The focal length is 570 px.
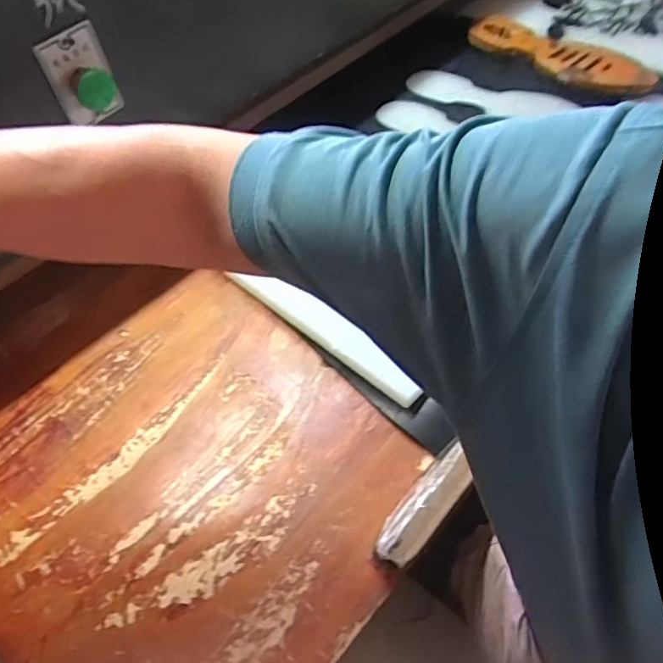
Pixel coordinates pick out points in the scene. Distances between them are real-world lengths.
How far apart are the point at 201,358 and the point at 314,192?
38.9 centimetres

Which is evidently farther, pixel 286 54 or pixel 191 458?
pixel 286 54

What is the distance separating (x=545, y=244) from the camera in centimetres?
24.5

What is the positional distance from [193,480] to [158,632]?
5.38 inches

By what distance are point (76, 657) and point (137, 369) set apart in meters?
0.287

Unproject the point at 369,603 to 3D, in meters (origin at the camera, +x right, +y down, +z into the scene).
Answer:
(0.032, 0.235, 0.490)

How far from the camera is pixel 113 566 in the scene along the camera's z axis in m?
0.503

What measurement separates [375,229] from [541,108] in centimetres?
69.4

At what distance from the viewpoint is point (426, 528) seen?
1.713 feet

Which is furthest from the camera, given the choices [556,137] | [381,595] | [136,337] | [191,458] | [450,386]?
[136,337]

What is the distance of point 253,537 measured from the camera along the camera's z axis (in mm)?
521

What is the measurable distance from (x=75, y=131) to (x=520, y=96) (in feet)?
2.312

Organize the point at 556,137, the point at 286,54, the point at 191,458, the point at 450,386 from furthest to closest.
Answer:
the point at 286,54 → the point at 191,458 → the point at 450,386 → the point at 556,137

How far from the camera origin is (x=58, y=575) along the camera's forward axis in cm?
49.9

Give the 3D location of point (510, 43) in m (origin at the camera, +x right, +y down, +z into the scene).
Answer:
(0.275, -0.441, 0.894)

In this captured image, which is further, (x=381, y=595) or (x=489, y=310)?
(x=381, y=595)

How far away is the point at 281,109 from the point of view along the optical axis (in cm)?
80.2

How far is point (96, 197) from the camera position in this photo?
0.313 meters

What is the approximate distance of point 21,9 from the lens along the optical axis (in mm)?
504

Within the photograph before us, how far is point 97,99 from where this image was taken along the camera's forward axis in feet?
1.987

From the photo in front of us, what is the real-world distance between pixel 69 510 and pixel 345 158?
1.437ft

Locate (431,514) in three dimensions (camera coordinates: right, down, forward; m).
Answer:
(0.092, 0.168, 0.525)

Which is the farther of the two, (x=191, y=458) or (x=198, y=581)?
(x=191, y=458)
